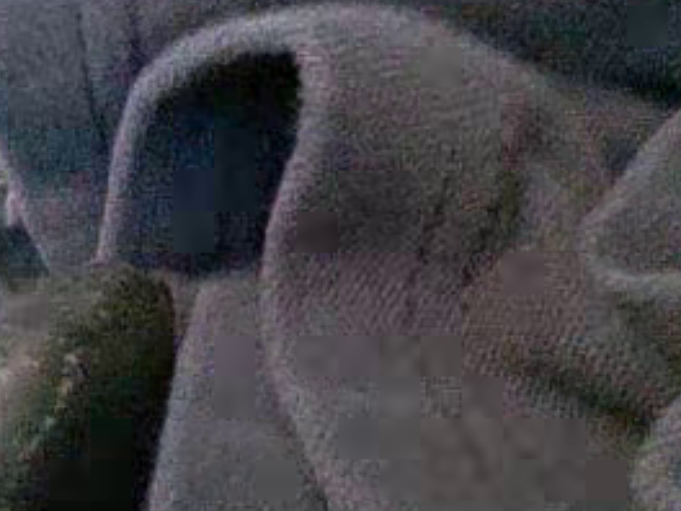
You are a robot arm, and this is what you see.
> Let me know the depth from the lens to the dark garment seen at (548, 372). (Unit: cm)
about 8.1 cm
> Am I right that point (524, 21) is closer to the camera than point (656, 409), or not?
no
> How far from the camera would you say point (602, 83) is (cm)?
about 10.1 cm
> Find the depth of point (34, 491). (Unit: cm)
about 6.3 cm
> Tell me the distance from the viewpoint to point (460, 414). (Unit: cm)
about 7.9 cm
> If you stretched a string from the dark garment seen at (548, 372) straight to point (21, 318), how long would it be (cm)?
about 4.1 cm
